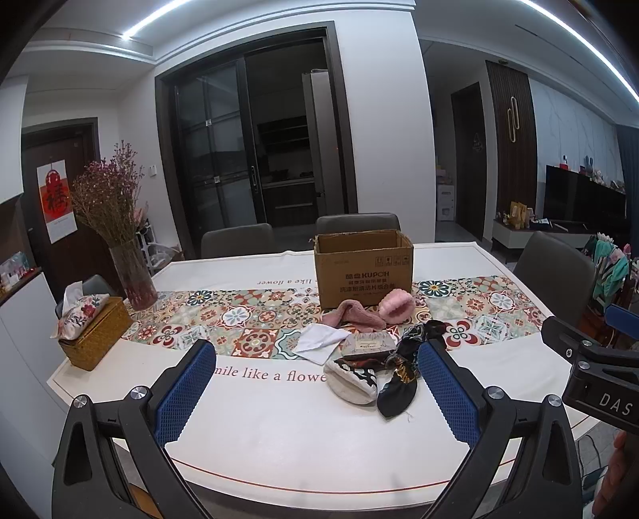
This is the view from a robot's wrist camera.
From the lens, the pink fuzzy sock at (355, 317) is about 530 mm away.
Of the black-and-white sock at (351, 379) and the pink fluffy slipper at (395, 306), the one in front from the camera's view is the black-and-white sock.
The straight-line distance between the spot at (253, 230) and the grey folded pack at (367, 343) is 785 mm.
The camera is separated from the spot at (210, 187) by 1837 mm.
